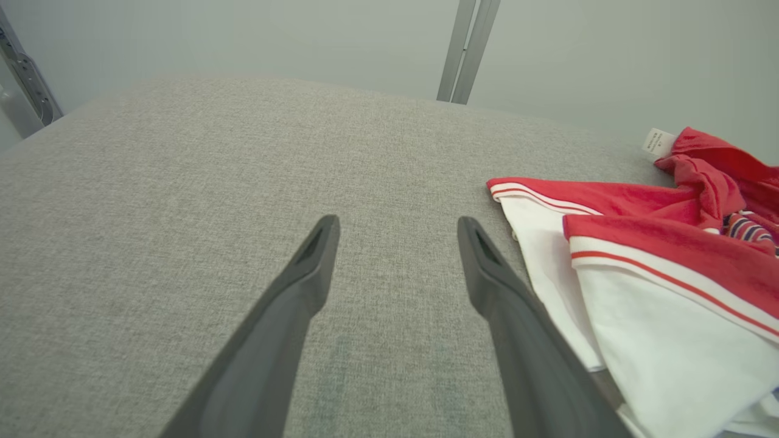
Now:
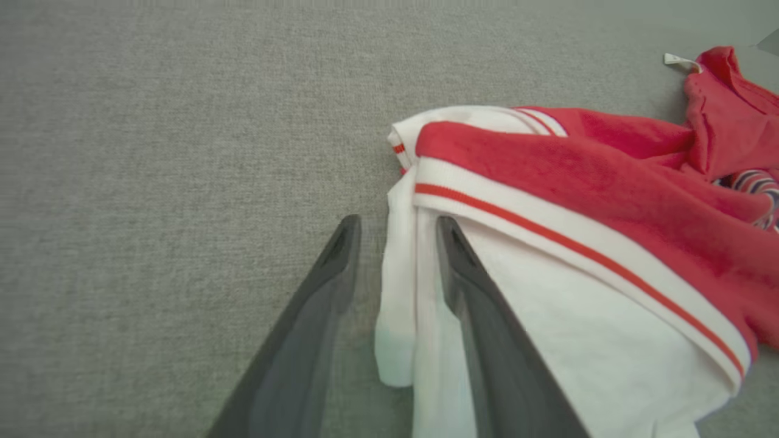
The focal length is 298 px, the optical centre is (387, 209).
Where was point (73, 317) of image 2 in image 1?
[282, 199]
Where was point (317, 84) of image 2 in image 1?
[401, 137]
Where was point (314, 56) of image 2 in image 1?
[399, 126]
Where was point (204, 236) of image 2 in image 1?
[343, 182]
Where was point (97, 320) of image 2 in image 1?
[292, 202]
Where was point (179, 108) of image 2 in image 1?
[333, 138]
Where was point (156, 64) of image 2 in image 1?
[323, 121]
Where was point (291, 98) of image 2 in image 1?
[387, 140]
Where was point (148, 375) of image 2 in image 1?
[313, 224]
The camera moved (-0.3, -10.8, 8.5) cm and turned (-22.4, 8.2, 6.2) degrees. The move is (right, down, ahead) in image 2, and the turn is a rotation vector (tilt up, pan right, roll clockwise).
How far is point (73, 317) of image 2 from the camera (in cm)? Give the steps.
In image 1: (282, 199)
Lens distortion: too large to triangulate
Depth by eye ≈ 9.1 cm
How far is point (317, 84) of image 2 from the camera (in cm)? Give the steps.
In image 1: (401, 137)
Lens distortion: small
With the camera's turn undone = (401, 137) rotated by (22.4, -8.2, -6.2) degrees = (339, -7)
Shift in y = -7 - 84 = -91 px
Pixels from centre = -7 - 209 = -216 px
Depth = (focal length * move down - pixels from centre * move ahead) / shift = (298 * (-10.8) - (-216) * 8.5) / (-91) = (-3218.4 - (-1836)) / (-91) = -1382.4 / (-91) = 15.2 cm
